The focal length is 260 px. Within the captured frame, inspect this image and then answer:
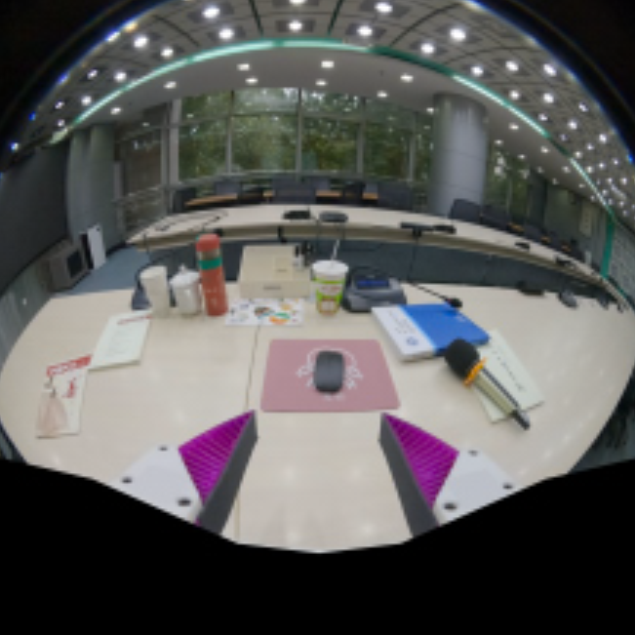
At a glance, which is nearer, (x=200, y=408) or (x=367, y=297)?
(x=200, y=408)

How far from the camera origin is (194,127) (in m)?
3.470

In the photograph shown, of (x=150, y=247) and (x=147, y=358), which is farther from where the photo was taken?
(x=150, y=247)

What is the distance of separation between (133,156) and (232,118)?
222.7 cm

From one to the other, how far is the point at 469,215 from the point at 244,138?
4.211 meters

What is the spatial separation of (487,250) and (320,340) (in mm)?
2098

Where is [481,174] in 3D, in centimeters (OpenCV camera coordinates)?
(260.0, -230.0, 293.9)

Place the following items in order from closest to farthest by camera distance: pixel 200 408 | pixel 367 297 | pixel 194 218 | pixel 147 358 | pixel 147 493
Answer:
pixel 147 493 → pixel 200 408 → pixel 147 358 → pixel 367 297 → pixel 194 218

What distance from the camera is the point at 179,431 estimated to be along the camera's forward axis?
371 millimetres

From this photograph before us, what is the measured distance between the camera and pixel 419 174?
182.12 inches

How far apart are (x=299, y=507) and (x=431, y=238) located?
6.554ft

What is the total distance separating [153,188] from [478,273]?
5.590 m

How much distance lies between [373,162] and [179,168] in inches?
155.29

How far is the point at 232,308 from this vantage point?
2.346 ft

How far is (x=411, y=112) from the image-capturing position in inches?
152.08

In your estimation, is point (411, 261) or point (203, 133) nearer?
point (411, 261)

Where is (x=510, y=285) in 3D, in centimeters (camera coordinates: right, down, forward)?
(224.6, -38.5, 233.1)

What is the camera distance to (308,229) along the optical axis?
170.3 centimetres

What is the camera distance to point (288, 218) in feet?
5.606

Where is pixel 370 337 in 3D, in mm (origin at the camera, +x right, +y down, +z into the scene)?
(131, 51, 627)

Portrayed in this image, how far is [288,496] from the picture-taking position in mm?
301

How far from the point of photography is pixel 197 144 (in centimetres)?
370.5

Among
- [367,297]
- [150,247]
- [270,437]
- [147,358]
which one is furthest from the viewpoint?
[150,247]
